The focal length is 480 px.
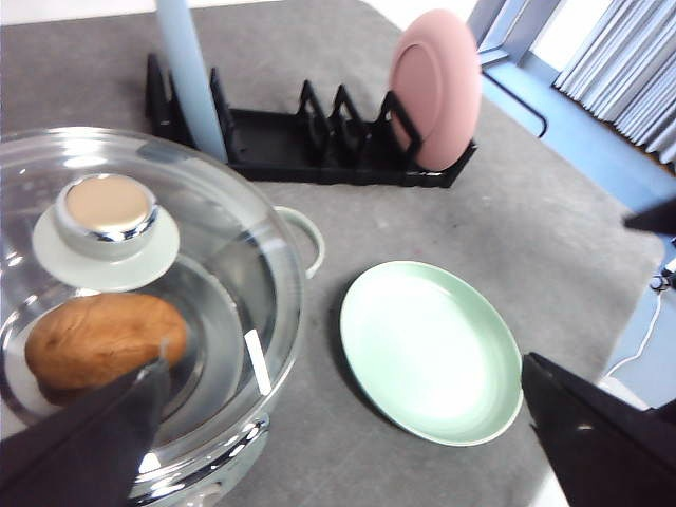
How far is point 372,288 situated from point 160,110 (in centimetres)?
28.9

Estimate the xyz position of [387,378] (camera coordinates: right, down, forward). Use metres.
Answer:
(0.035, 0.124, 0.471)

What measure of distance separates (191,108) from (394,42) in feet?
2.181

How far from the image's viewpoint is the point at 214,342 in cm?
40.1

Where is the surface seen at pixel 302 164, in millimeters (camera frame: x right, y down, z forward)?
(-64, -115, 623)

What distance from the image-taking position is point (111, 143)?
1.131 feet

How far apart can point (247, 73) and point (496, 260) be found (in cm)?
45.8

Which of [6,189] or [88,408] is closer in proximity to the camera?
[88,408]

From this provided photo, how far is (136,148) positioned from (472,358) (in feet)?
1.274

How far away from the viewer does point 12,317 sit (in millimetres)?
339

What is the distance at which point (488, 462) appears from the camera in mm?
455

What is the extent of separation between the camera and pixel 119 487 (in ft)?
0.294

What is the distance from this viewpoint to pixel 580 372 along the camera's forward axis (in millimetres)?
573

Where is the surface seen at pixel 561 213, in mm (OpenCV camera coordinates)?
(342, -63, 786)

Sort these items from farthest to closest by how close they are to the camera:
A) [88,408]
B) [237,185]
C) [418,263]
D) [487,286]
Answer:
[487,286] > [418,263] > [237,185] > [88,408]

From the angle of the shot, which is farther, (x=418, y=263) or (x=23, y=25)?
(x=23, y=25)

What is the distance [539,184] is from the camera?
2.698 ft

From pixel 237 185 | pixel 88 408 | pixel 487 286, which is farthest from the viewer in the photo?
pixel 487 286

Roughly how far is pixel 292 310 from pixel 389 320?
0.722 feet

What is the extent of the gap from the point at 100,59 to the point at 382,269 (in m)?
0.455

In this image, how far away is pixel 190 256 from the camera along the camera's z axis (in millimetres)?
410

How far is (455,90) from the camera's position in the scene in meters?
0.559

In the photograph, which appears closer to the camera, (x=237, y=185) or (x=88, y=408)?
(x=88, y=408)
